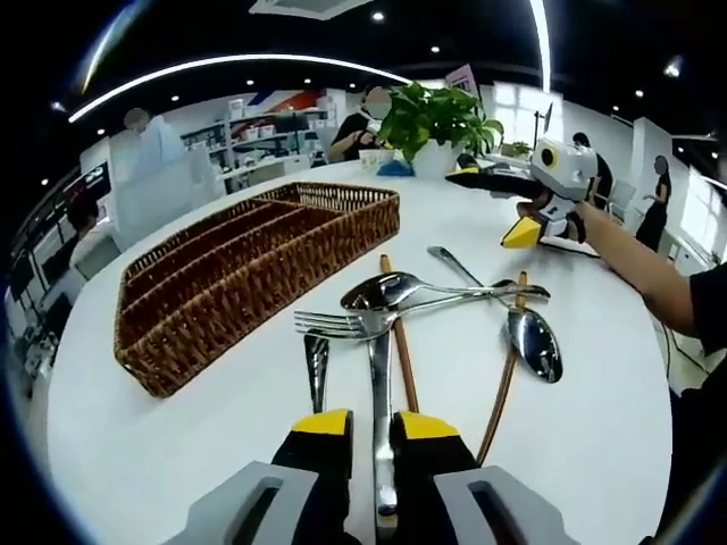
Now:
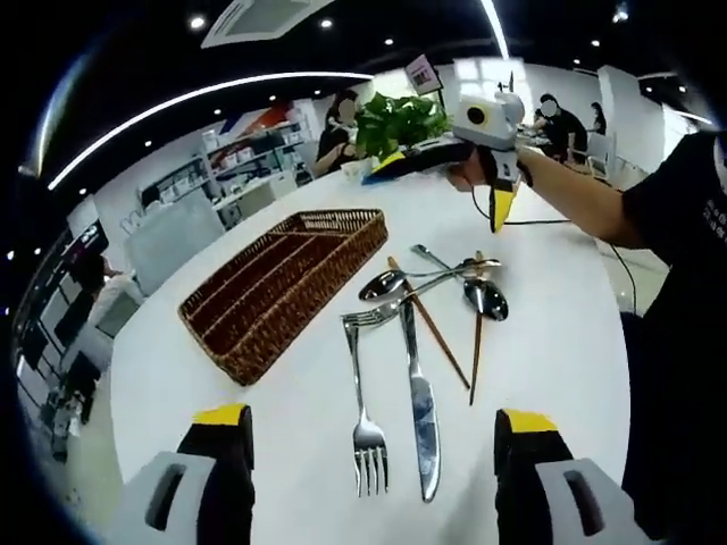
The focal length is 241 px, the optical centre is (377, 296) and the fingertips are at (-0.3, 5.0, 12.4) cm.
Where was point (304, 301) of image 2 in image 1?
[256, 292]
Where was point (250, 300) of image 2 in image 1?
[191, 275]
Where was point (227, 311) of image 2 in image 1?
[159, 284]
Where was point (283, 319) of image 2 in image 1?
[215, 314]
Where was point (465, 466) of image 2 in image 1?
out of view
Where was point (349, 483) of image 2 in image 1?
out of view
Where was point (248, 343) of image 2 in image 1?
[155, 340]
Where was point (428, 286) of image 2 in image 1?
[448, 305]
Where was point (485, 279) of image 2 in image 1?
[532, 312]
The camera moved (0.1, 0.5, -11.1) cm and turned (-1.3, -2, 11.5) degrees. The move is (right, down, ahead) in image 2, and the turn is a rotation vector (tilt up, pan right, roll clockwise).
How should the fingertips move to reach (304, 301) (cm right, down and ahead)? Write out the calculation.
Same point in image 1: (256, 292)
Lens distortion: too large to triangulate
Depth by eye ≈ 28.3 cm
Right of the camera ≈ -8.8 cm
Down from the camera ≈ 0.6 cm
From the fingertips = (right, down, depth) − fingertips = (-8.8, 0.6, 28.3) − (-0.3, 5.0, 12.4) = (-8.5, -4.4, 15.9) cm
Between the fingers? no
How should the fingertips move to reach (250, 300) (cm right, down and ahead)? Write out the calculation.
Same point in image 1: (191, 275)
Lens distortion: too large to triangulate
Depth by eye ≈ 30.1 cm
Right of the camera ≈ -17.6 cm
Down from the camera ≈ 0.5 cm
From the fingertips = (right, down, depth) − fingertips = (-17.6, 0.5, 30.1) − (-0.3, 5.0, 12.4) = (-17.3, -4.5, 17.7) cm
Between the fingers? no
